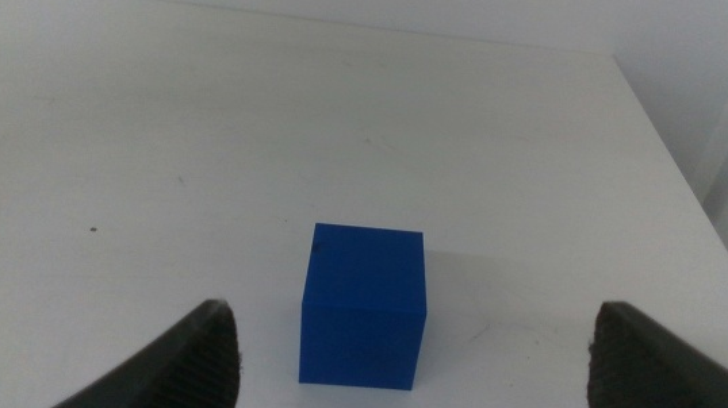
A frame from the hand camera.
blue cube (x, y) - (363, 303)
